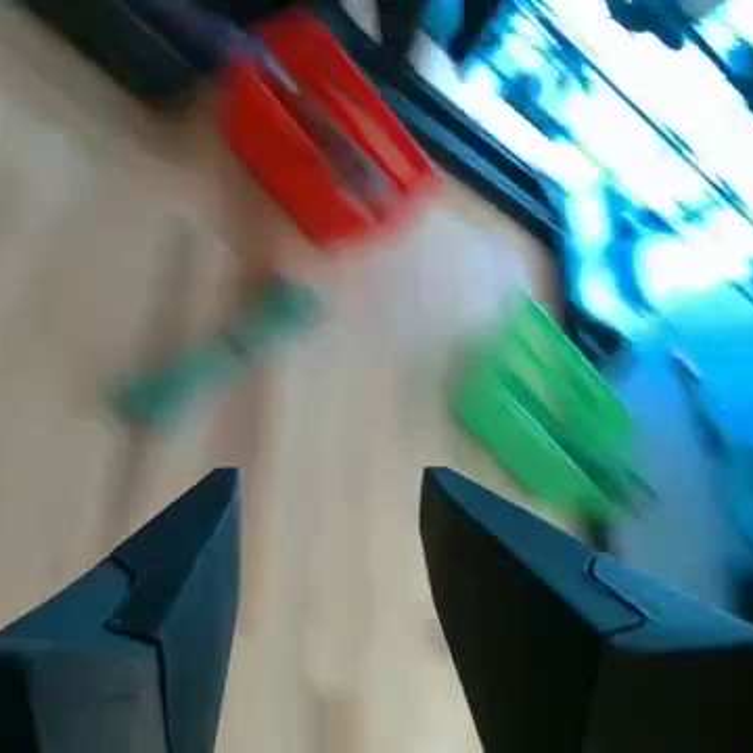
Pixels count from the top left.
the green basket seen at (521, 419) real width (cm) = 16.3
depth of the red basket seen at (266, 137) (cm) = 45.1
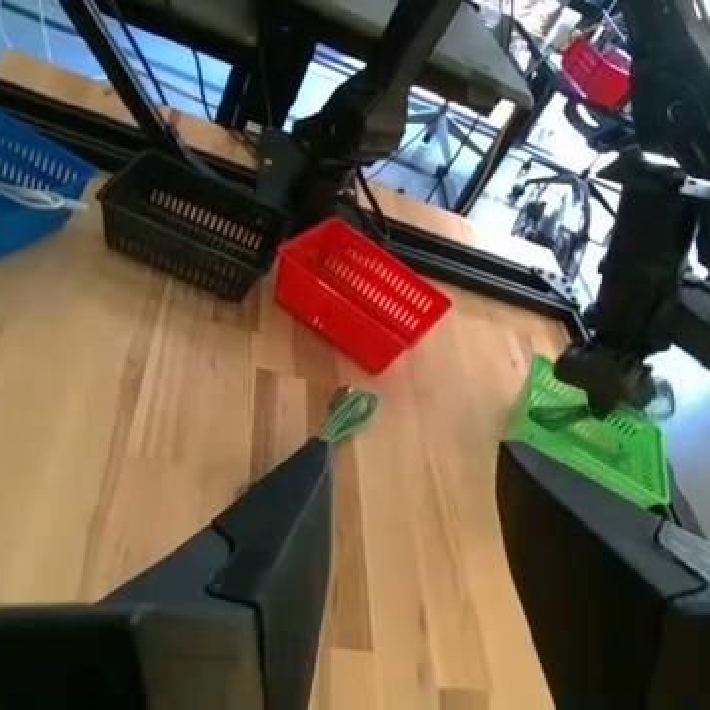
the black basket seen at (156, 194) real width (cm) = 15.5
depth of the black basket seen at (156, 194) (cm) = 62.8
